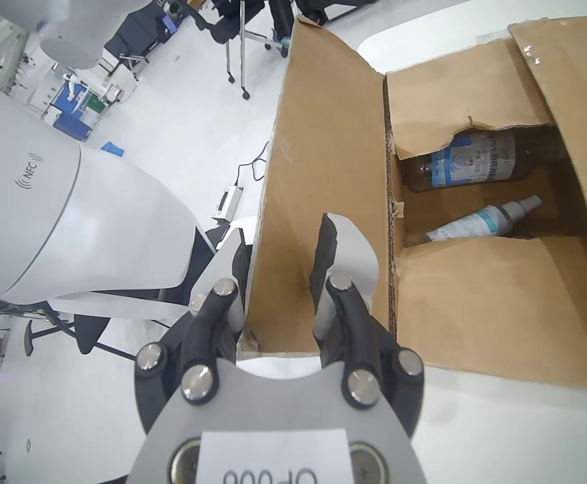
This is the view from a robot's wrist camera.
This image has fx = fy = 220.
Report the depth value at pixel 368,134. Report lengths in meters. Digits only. 0.20
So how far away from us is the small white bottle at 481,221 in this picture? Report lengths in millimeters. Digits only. 250
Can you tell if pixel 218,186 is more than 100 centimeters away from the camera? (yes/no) yes
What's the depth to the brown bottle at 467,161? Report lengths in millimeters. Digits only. 254
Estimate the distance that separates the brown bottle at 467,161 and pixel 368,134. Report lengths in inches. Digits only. 6
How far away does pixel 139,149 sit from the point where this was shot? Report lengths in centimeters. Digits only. 241
